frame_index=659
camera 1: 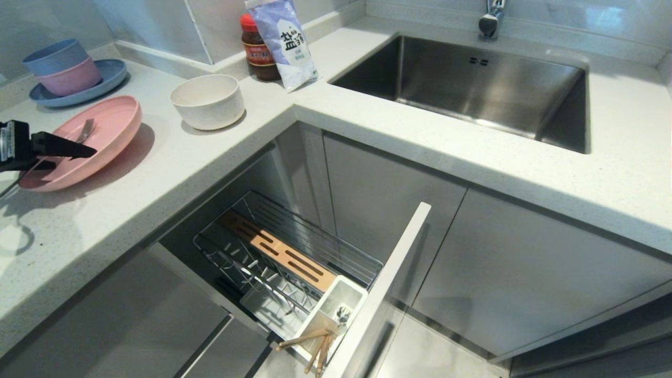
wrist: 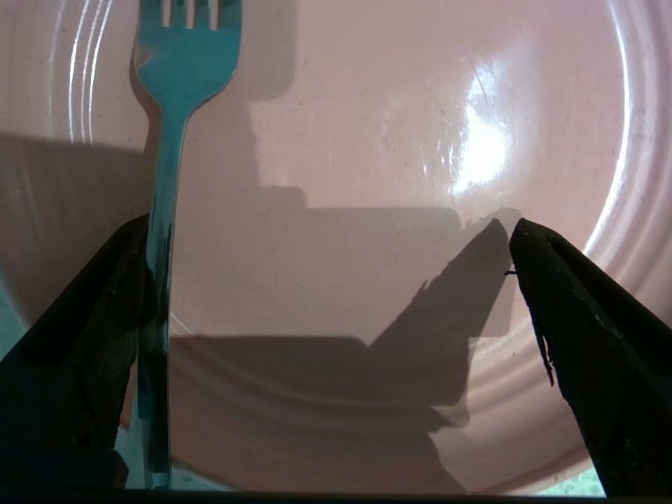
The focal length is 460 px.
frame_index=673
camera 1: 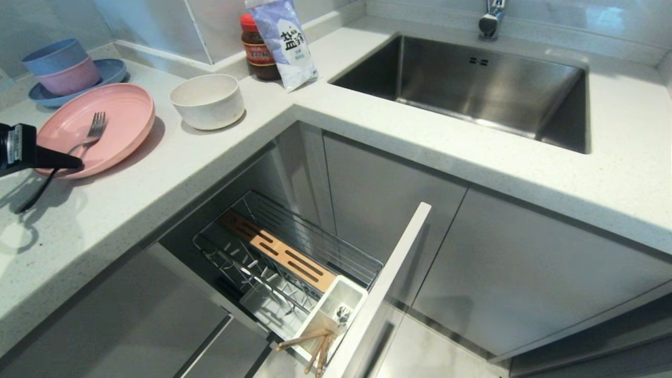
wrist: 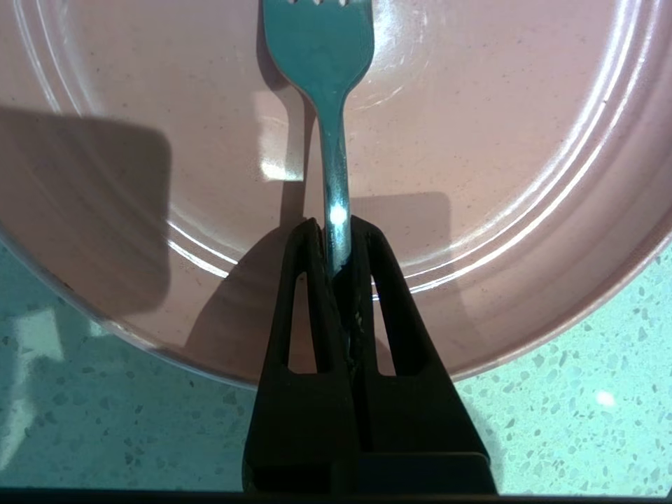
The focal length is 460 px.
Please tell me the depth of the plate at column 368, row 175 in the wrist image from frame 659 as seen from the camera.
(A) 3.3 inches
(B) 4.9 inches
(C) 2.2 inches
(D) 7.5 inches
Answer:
(B) 4.9 inches
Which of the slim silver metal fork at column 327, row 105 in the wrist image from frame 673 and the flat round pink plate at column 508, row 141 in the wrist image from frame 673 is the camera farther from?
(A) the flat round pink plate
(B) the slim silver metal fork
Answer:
(A) the flat round pink plate
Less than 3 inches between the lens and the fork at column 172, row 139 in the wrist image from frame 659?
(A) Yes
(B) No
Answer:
(B) No
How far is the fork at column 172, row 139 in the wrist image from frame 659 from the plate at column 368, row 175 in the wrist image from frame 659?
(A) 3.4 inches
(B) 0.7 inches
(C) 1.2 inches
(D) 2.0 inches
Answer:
(D) 2.0 inches
